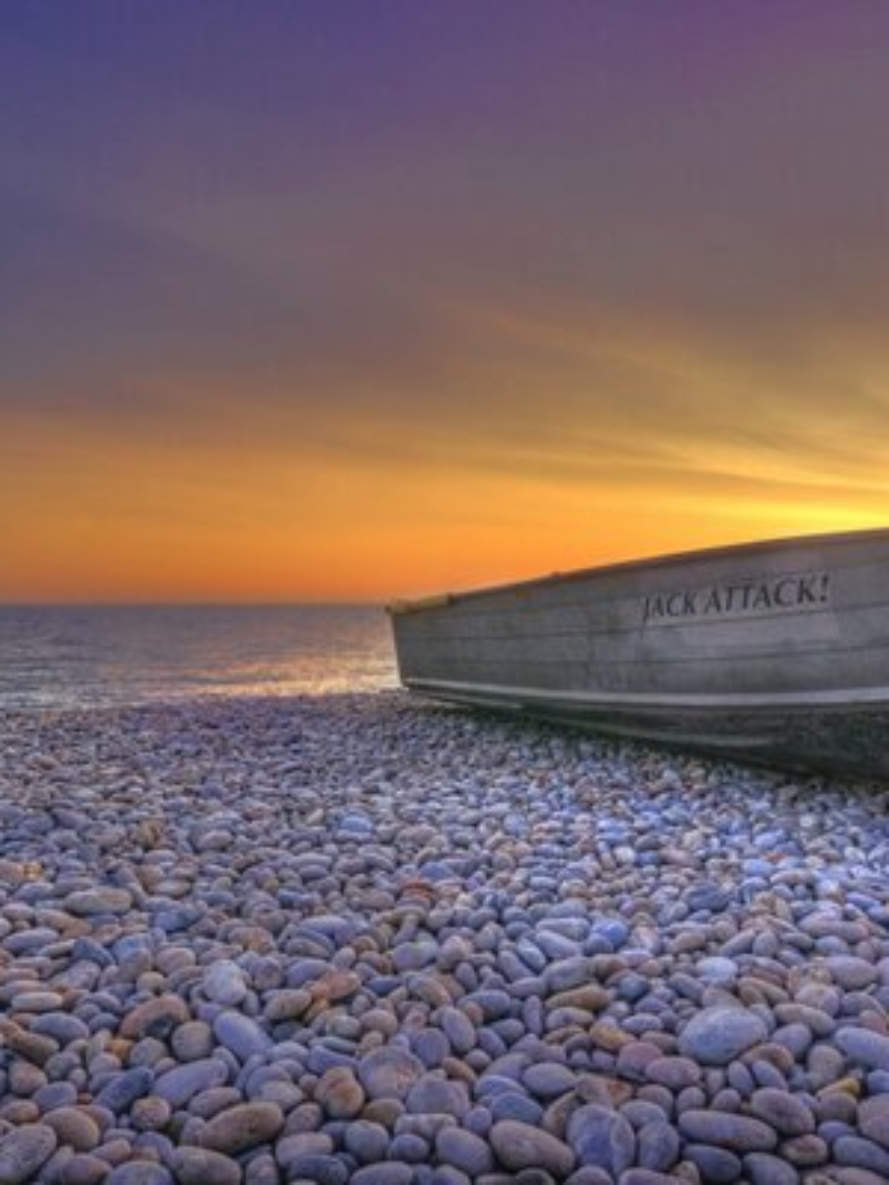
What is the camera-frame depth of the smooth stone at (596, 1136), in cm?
246.5
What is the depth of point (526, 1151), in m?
2.414
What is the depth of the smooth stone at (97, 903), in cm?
417.2
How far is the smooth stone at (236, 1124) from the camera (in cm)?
250.0
